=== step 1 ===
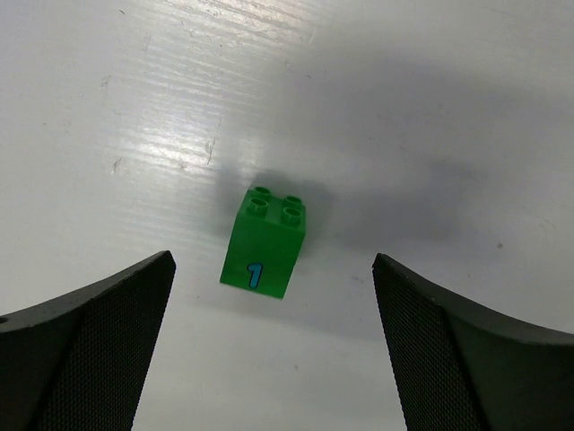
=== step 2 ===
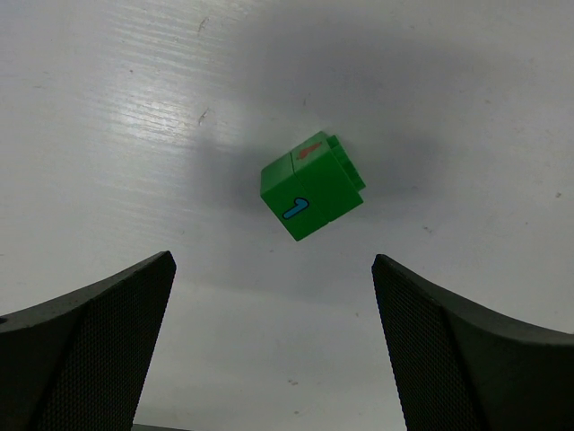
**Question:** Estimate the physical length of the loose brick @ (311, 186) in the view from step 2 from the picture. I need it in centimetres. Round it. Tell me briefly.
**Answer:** 4 centimetres, roughly.

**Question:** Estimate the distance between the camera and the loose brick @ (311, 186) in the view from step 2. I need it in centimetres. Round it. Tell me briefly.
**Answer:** Close to 16 centimetres.

